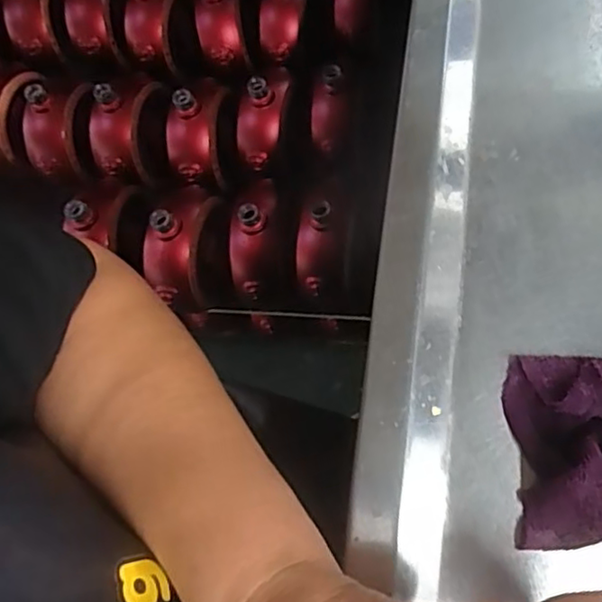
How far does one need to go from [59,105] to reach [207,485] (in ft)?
2.215

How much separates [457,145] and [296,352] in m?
0.652

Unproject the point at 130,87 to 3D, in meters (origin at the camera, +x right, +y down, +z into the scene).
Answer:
(-0.203, -0.260, 0.743)

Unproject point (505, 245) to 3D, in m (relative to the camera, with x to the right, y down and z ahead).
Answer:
(0.111, -0.030, 0.316)

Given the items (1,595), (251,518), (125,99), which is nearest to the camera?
(1,595)

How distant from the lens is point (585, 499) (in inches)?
9.68

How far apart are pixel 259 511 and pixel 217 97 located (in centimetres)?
60.0

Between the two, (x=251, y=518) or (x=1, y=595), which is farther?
(x=251, y=518)

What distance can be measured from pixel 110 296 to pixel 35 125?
0.566m

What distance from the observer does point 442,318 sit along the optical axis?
0.306m

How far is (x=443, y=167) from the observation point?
32.8 cm

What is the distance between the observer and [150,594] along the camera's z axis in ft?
0.786

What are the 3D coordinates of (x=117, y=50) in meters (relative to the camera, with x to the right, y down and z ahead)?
(-0.242, -0.337, 0.821)

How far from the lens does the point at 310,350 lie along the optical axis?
95.0cm

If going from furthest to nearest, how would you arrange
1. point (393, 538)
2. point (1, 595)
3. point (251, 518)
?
point (393, 538) > point (251, 518) > point (1, 595)

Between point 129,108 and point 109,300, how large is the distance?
0.507m

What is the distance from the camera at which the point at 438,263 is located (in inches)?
12.36

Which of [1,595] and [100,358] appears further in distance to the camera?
[100,358]

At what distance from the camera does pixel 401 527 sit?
0.275 metres

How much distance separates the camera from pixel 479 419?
293mm

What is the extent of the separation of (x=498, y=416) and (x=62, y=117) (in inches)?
26.56

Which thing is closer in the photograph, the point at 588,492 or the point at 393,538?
the point at 588,492

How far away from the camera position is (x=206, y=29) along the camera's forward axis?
779 mm
